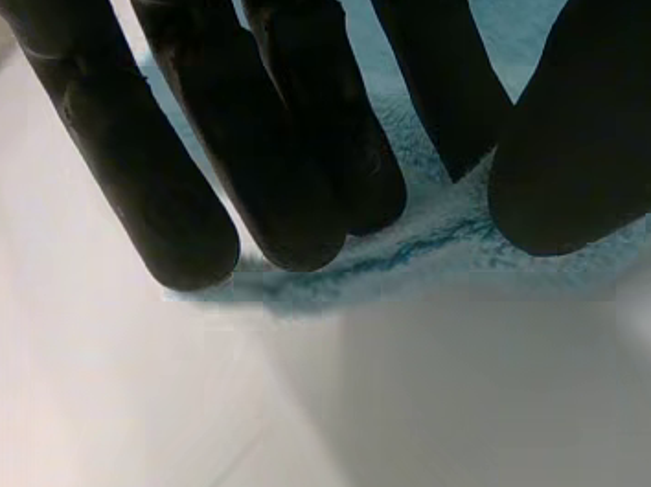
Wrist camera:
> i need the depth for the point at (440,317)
227 mm.
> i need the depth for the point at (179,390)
300 mm.
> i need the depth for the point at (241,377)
278 mm.
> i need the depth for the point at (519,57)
249 mm.
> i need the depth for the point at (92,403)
335 mm.
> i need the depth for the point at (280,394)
260 mm.
